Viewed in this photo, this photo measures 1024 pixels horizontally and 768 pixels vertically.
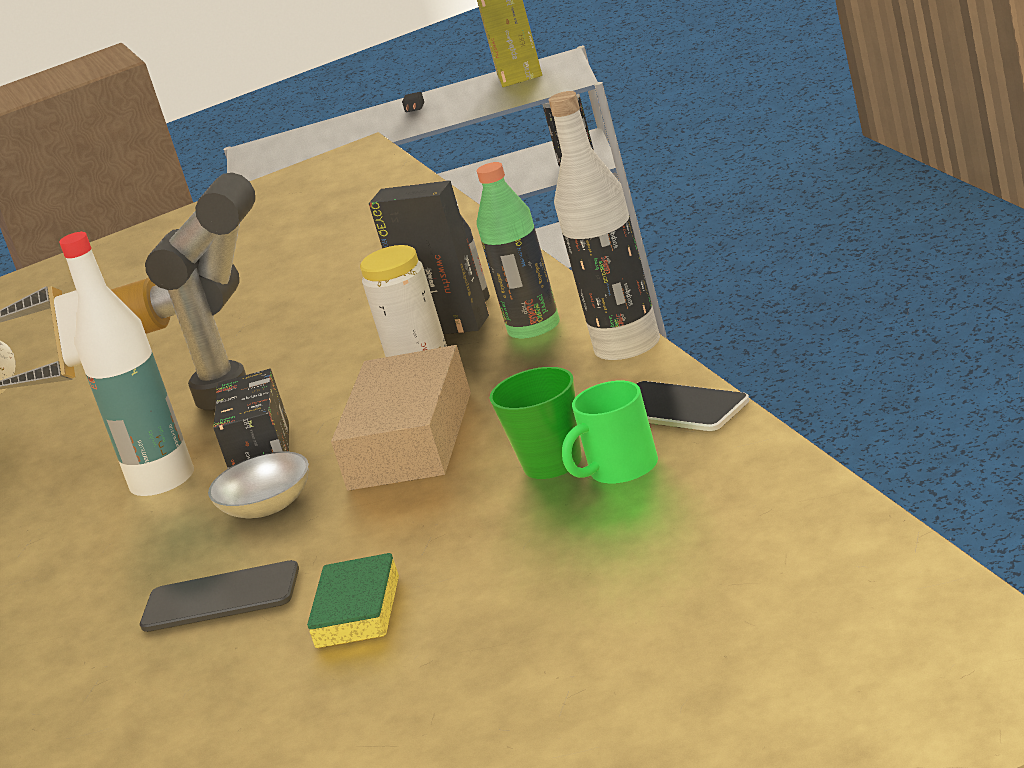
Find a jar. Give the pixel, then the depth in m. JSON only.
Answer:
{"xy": [401, 301], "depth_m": 2.610}

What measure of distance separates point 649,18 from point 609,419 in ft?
14.857

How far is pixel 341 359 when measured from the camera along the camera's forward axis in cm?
275.3

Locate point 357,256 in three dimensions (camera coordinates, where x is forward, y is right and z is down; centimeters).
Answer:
(303.8, -20.4, -16.8)

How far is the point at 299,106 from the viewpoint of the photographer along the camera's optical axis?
676.9cm

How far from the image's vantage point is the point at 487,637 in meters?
2.110

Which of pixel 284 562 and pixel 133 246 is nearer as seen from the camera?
pixel 284 562

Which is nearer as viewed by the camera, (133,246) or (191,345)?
(191,345)

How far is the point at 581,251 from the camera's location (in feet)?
8.220

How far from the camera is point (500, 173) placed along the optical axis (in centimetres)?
260.5

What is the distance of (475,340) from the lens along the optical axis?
2703 mm

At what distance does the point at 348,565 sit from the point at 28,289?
1.179m

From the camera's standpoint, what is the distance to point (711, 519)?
2.196 m

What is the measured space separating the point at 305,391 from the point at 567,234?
396 millimetres

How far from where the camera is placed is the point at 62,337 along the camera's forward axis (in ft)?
9.031

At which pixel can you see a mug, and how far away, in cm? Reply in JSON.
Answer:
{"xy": [611, 433], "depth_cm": 228.1}

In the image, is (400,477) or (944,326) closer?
(400,477)

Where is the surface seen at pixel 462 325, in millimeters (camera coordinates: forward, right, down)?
(2727, -59, -69)

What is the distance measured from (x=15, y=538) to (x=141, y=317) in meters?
0.317
